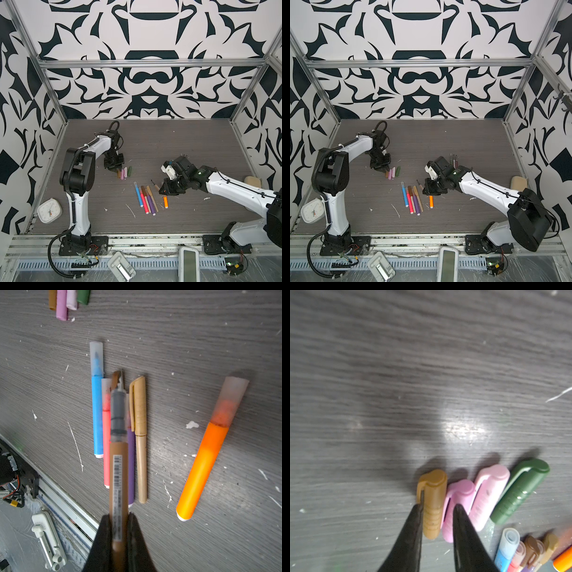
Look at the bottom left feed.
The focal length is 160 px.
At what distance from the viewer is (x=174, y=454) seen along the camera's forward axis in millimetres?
173

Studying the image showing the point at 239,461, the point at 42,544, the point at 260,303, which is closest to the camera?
the point at 260,303

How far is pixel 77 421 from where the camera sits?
0.752 feet

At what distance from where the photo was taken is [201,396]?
151 mm

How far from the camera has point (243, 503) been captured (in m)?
0.153

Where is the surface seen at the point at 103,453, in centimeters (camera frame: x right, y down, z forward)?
(-5.1, 2.7, 20.3)

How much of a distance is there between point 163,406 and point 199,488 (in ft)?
0.268

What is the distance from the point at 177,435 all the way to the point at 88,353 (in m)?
0.147

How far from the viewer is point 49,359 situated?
0.231 meters

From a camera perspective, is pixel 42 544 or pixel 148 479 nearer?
pixel 148 479

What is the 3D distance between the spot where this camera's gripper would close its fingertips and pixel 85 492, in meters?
0.182

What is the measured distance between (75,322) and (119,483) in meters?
0.209

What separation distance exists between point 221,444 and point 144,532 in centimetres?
14.7

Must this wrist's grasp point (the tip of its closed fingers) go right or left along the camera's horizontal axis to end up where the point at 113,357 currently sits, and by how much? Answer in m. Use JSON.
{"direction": "left", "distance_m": 0.019}

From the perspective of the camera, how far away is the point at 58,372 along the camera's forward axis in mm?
228

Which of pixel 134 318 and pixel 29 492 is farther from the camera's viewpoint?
pixel 29 492

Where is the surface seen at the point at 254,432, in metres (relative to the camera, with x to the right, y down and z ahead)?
(0.089, 0.002, 0.140)

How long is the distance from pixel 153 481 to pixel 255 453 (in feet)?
0.324

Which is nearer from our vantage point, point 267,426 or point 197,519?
point 267,426

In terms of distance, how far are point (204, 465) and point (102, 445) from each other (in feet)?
0.388

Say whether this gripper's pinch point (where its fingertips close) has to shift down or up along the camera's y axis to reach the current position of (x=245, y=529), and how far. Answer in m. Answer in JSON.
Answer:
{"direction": "down", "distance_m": 0.032}

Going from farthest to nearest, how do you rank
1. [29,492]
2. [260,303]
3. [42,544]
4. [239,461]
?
[29,492] → [42,544] → [239,461] → [260,303]

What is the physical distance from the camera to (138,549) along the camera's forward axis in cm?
6.7

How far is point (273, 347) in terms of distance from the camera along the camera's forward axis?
0.126 m

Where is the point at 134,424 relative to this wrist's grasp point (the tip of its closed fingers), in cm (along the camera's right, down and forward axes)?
(0.6, -5.8, 8.0)

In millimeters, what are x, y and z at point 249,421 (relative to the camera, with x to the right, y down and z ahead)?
(85, -7, 140)

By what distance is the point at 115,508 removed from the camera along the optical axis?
0.266 feet
